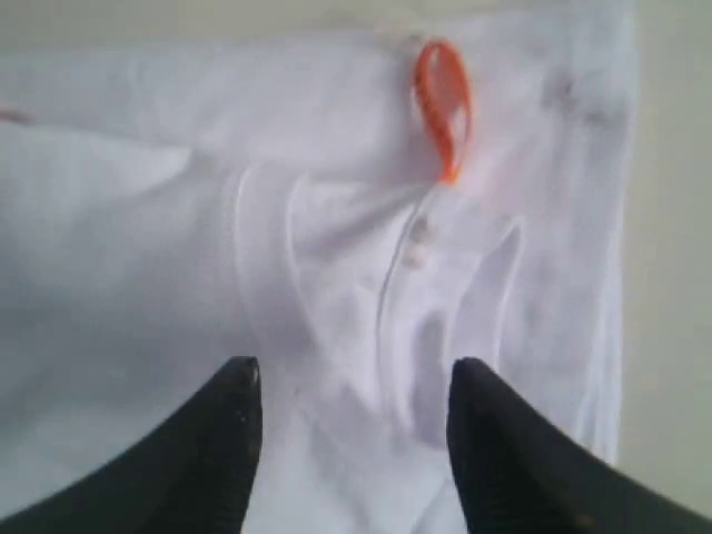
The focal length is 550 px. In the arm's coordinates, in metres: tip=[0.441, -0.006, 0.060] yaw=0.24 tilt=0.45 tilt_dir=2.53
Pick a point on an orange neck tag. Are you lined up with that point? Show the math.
Orange neck tag: pixel (443, 91)
Spot straight below the gripper: (414, 331)
Gap right in the picture ≈ 0.007 m
Gap up in the picture ≈ 0.086 m
Picture right, in the arm's axes = (cos(yaw), sin(yaw)) = (cos(0.24), sin(0.24)) = (0.971, 0.238)
Picture up, in the arm's axes = (-sin(yaw), cos(yaw)) = (-0.238, 0.971)
Move = gap right * picture right + gap up * picture up = 0.007 * (0.971, 0.238) + 0.086 * (-0.238, 0.971) = (-0.014, 0.085) m
Goal = tip + move = (0.441, -0.006) + (-0.014, 0.085) = (0.427, 0.079) m
Distance to move = sqrt((-0.014)^2 + 0.085^2) = 0.086 m
Lined up (within 0.02 m)? 0.086 >= 0.02, so no
